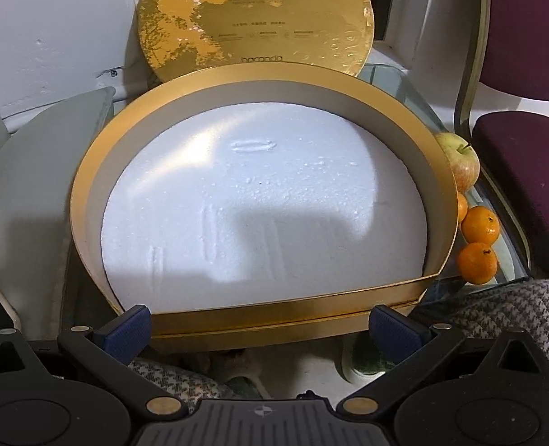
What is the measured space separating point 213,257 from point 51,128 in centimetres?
35.3

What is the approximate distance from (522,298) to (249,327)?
0.283 metres

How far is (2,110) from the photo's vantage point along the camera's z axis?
0.500 metres

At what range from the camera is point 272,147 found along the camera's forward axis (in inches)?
15.52

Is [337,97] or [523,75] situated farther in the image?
[523,75]

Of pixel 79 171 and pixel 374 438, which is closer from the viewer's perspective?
pixel 374 438

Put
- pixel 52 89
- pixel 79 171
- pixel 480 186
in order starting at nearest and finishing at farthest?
pixel 79 171
pixel 480 186
pixel 52 89

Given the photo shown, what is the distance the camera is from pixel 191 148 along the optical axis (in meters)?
0.393

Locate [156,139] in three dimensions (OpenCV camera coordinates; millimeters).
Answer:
(-149, -107, 403)

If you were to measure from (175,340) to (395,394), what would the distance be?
8.25 inches

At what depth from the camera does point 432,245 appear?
0.300m

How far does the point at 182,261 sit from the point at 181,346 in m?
0.084

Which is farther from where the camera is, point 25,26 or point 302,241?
point 25,26

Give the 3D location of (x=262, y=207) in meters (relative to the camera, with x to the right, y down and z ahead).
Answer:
(-0.013, -0.015, 0.342)

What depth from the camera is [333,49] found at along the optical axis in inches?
17.49

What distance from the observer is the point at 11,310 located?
10.29 inches

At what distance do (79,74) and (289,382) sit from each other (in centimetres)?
73.1

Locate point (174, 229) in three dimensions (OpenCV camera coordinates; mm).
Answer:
(-99, 6, 325)

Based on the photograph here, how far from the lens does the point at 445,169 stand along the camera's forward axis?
0.296 metres

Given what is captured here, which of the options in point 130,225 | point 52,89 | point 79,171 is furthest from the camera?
point 52,89

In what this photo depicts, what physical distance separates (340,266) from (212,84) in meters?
0.279

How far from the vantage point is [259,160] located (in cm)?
38.2

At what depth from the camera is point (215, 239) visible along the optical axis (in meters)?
0.320
